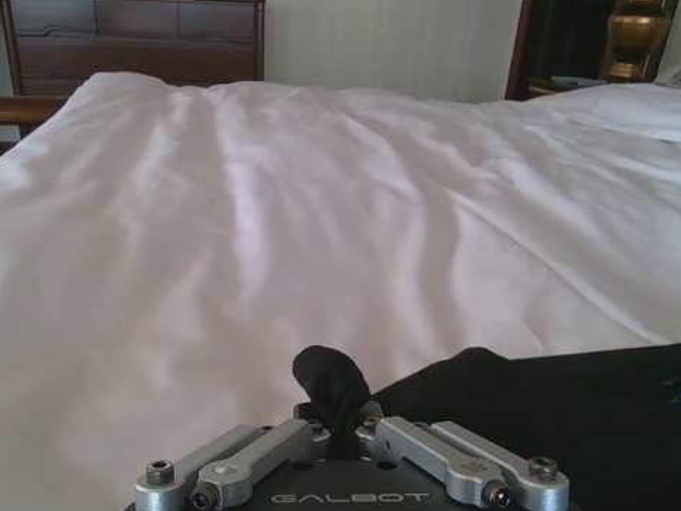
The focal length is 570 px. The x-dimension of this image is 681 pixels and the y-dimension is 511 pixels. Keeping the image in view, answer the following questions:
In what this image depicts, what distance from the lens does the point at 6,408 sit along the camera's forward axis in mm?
220

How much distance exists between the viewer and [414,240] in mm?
472

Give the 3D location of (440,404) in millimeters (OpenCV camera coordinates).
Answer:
(45, 68, 260)

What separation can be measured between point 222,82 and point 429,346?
103.67 inches

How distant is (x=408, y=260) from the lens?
440mm

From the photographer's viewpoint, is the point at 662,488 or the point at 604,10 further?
the point at 604,10

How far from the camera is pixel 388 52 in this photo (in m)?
3.36

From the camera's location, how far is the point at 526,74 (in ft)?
11.29

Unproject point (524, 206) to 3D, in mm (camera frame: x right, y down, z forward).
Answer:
(179, -47, 575)

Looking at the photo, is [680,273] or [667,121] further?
[667,121]

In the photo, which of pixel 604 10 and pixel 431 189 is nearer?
pixel 431 189

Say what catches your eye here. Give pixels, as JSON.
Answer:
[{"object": "black fabric", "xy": [334, 378]}]

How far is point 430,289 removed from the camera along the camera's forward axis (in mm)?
398

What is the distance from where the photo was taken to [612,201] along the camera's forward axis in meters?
0.60

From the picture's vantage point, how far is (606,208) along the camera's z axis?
58.1cm

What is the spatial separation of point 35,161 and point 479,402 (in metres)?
0.49

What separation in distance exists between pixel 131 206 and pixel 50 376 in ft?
0.81

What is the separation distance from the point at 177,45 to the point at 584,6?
7.367ft
